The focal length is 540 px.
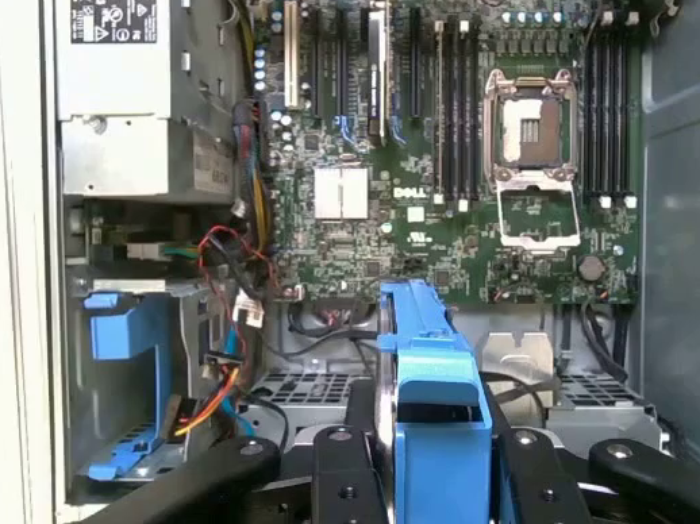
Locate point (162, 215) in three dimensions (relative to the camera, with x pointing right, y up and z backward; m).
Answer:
(-0.145, 0.036, -0.423)

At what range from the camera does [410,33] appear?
0.434 m

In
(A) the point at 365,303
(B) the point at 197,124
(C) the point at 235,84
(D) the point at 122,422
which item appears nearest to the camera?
(B) the point at 197,124

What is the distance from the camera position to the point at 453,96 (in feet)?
1.421

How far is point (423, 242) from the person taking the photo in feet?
1.470

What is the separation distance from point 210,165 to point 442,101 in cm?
19.4

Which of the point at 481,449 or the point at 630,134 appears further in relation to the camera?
the point at 630,134

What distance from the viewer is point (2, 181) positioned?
0.497 m

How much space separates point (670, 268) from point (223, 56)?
0.368 m

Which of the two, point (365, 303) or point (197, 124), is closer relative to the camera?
point (197, 124)

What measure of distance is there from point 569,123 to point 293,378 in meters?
0.313

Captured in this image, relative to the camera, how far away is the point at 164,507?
0.090m

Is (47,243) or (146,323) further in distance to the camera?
(146,323)

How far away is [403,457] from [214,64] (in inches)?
13.38

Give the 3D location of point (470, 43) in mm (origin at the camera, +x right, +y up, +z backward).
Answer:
(99, 179, -427)

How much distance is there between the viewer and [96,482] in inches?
13.28

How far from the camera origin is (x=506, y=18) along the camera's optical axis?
1.372 feet

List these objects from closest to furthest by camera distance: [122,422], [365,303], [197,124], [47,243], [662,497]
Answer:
[662,497] < [47,243] < [197,124] < [122,422] < [365,303]

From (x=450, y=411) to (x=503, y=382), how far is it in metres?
0.260

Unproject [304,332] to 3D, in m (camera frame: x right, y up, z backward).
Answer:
(-0.038, -0.060, -0.456)

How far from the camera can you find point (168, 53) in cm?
30.8

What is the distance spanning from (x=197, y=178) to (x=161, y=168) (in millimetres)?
46

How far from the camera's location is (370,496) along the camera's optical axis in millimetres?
91
